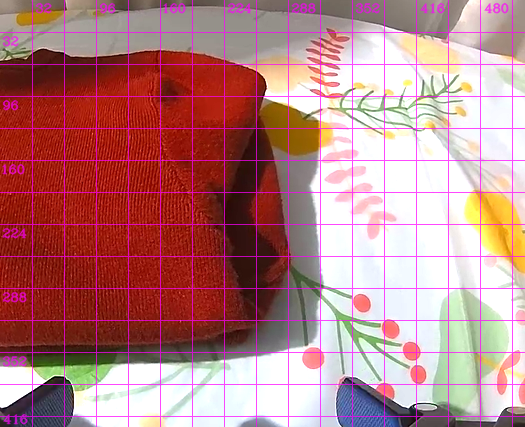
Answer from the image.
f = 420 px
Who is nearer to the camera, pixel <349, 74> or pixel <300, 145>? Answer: Closer: pixel <300, 145>
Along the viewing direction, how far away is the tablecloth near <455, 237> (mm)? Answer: Roughly 279mm.
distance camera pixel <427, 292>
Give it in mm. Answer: Estimated at 253mm.
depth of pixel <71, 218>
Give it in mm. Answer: Depth: 201mm.
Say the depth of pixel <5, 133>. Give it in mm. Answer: I'd estimate 231mm.
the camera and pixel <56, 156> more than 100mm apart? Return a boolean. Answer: True
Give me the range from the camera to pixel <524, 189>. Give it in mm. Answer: It's roughly 322mm from the lens.
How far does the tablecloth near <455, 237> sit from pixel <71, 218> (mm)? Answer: Roughly 246mm in a straight line.
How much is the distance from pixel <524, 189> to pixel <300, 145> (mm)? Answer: That's roughly 202mm.
